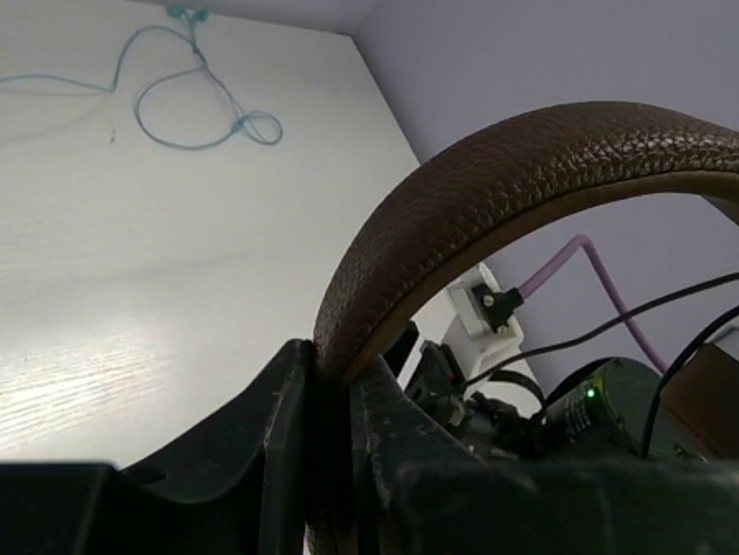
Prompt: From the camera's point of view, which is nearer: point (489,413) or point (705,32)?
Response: point (489,413)

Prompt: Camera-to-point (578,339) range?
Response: approximately 78.3 centimeters

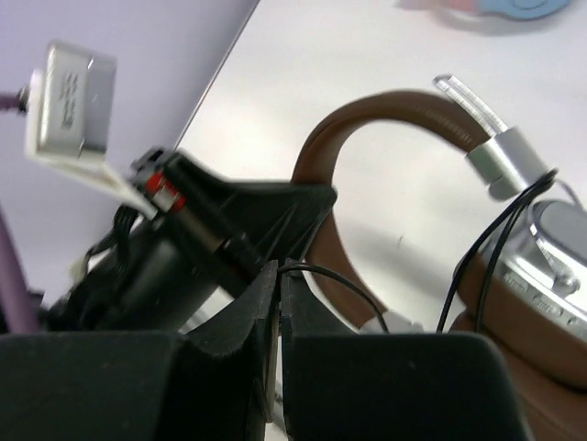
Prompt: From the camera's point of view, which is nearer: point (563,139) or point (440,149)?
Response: point (563,139)

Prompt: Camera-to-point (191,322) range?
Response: approximately 46.7 centimeters

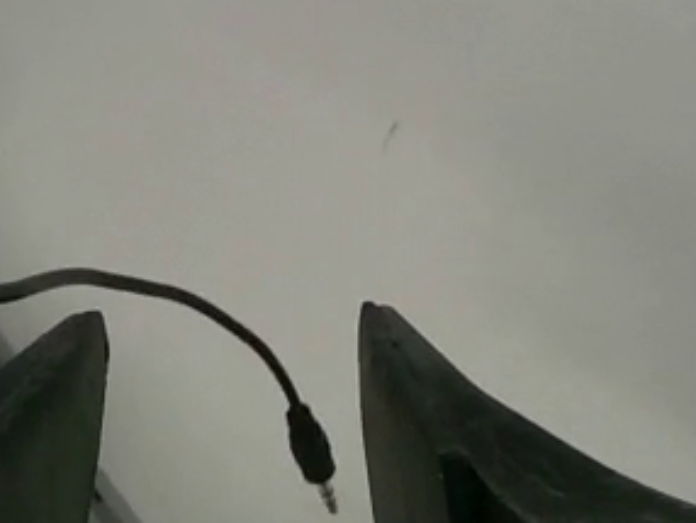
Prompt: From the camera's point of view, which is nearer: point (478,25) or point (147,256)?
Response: point (478,25)

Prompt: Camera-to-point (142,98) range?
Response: approximately 46.7 centimeters

